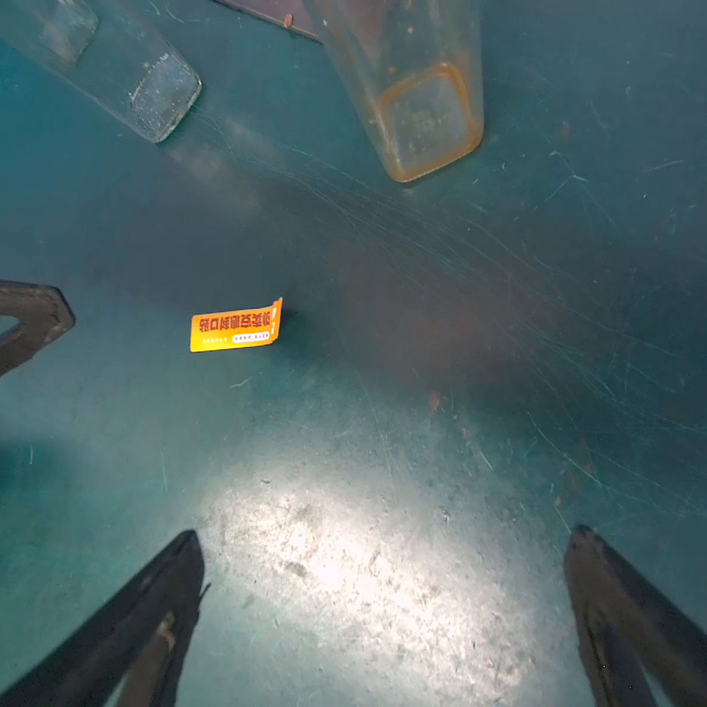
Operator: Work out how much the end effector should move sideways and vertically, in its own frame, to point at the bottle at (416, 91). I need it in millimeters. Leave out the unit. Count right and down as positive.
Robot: +16, -98
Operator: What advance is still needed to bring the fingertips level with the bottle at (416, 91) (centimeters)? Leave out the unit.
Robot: 12.7
